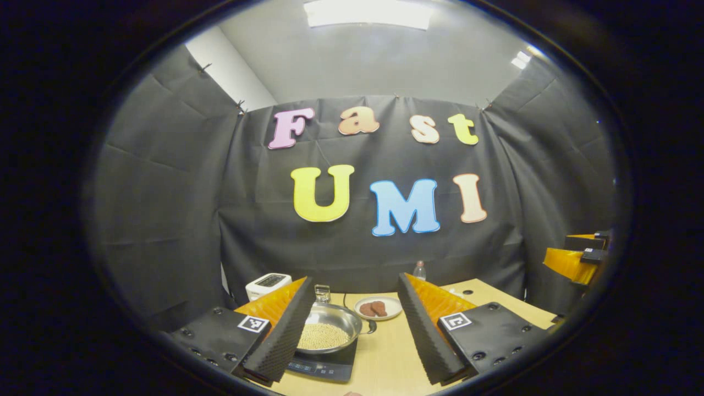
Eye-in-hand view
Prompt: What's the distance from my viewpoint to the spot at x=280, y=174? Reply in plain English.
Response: The spot at x=280, y=174 is at a depth of 966 mm.

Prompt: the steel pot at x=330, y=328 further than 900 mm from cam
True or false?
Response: False

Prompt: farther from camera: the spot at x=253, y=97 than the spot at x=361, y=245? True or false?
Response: True

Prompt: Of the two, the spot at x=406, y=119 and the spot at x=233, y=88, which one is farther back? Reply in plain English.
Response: As for the spot at x=406, y=119 and the spot at x=233, y=88, the farther away is the spot at x=233, y=88.

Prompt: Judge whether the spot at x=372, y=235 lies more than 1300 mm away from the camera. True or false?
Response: False

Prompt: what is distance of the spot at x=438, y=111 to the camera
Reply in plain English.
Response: The distance between the lens and the spot at x=438, y=111 is 1001 mm.

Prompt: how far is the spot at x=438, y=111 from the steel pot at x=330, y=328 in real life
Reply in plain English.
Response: The real-world distance between the steel pot at x=330, y=328 and the spot at x=438, y=111 is approximately 1511 mm.

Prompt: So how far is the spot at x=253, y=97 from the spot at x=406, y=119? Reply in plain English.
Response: The 3D distance between the spot at x=253, y=97 and the spot at x=406, y=119 comes to 1928 mm.

